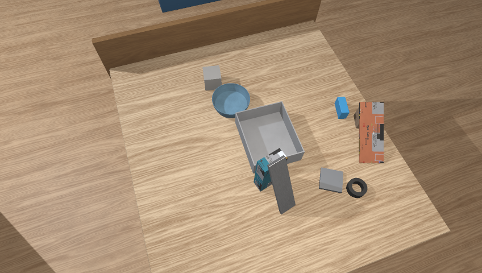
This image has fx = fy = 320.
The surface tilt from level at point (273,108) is 90°.
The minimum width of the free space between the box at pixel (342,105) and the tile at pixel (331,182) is 182 millimetres.
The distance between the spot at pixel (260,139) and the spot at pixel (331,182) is 241 millimetres.
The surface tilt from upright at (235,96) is 90°.
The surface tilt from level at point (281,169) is 62°.
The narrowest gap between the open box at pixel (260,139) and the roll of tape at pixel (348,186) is 145 millimetres.
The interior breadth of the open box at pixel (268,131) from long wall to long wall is 144 millimetres.
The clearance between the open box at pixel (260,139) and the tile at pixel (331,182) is 61 millimetres.
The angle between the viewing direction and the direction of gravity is 29°.
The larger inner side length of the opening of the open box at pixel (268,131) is 173 millimetres.
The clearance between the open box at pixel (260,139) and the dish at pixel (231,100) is 6 millimetres.
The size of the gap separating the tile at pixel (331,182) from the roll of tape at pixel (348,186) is 13 millimetres.
